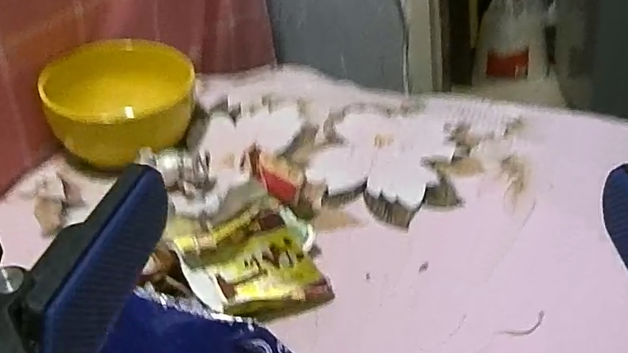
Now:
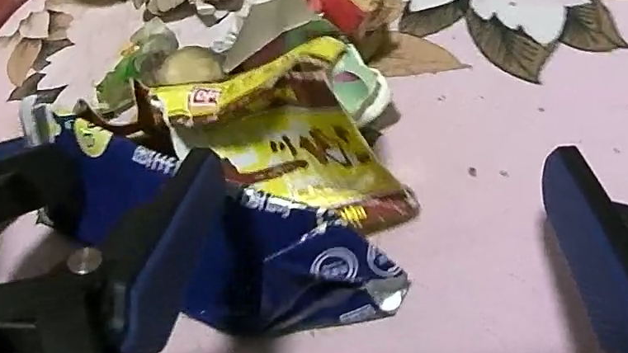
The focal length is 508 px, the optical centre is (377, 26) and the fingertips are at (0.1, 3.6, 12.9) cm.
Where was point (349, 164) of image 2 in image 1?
[292, 264]
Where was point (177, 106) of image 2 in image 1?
[187, 244]
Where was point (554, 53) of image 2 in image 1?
[417, 212]
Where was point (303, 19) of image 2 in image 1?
[260, 192]
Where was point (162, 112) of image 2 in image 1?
[178, 253]
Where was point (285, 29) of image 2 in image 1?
[249, 199]
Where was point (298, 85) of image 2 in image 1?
[261, 220]
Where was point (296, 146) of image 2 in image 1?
[260, 261]
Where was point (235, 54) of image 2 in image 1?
[219, 214]
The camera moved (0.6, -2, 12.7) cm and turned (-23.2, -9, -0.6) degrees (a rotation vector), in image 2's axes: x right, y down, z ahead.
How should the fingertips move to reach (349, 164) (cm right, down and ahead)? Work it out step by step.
Same point in image 1: (292, 264)
Lens distortion: too large to triangulate
Depth by eye ≈ 14.2 cm
Right of the camera = (x - centre x) * depth / focal length = (349 - 377) * 14.2 / 508 = -0.8 cm
Down from the camera = (y - centre y) * depth / focal length = (164 - 26) * 14.2 / 508 = 3.9 cm
From the fingertips = (right, down, depth) - fingertips = (-0.8, 3.9, 14.2) - (0.1, 3.6, 12.9) = (-0.9, 0.3, 1.3) cm
Is that point where the fingertips would close? maybe
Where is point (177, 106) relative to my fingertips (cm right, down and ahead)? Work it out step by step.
Same point in image 1: (187, 244)
Lens distortion: too large to triangulate
Depth by eye ≈ 15.0 cm
Right of the camera ≈ -6.3 cm
Down from the camera ≈ 2.5 cm
From the fingertips = (right, down, depth) - fingertips = (-6.3, 2.5, 15.0) - (0.1, 3.6, 12.9) = (-6.4, -1.1, 2.1) cm
Is that point where the fingertips would close? no
